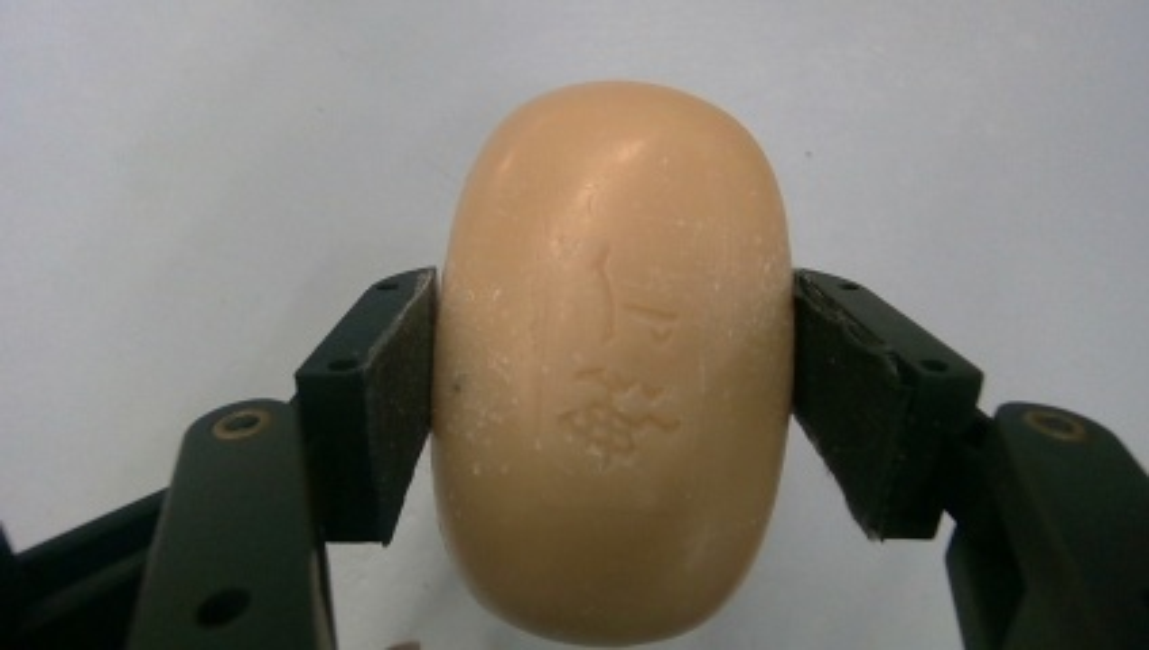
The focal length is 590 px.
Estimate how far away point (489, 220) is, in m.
0.093
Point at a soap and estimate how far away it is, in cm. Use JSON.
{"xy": [616, 331], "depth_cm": 8.5}
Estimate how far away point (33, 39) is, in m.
0.172
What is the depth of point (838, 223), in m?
0.174
